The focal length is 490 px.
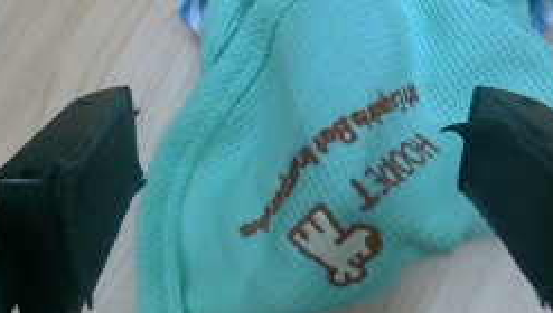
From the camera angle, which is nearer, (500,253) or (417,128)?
(417,128)

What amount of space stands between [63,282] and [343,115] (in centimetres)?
9.2

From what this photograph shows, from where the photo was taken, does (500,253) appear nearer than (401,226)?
No

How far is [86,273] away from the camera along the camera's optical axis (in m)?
0.079

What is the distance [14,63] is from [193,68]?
3.30 inches

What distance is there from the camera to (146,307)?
16.5 cm

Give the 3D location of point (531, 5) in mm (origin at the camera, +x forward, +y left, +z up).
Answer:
(184, -98, 58)

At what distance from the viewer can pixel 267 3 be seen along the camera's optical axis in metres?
0.166

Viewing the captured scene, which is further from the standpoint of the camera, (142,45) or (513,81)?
(142,45)

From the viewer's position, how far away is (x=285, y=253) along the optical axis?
0.145 metres

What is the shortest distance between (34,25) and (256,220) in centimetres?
14.4

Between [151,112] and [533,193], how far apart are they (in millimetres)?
152

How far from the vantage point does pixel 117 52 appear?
207 millimetres

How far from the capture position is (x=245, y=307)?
0.506ft

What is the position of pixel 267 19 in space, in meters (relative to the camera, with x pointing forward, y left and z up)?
(0.166, 0.003, 0.048)

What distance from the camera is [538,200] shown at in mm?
81

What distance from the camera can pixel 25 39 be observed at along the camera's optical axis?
0.214 metres

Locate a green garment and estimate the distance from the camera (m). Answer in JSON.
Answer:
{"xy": [341, 159], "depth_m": 0.140}
